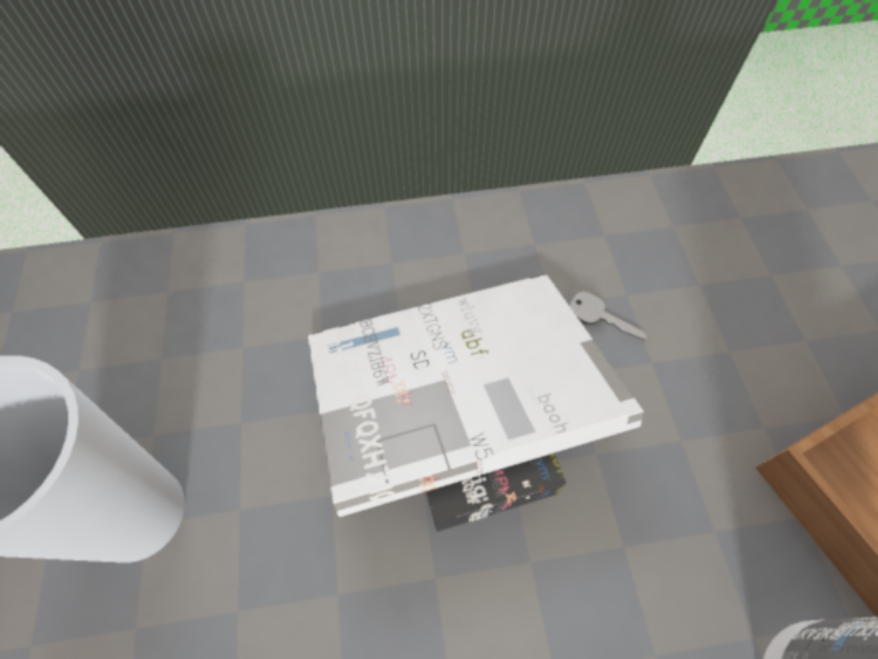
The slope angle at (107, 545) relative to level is 85°.
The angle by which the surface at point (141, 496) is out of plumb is 5°.
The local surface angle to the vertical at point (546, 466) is 90°.
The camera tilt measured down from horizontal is 61°.
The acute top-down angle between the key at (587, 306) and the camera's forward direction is 56°.
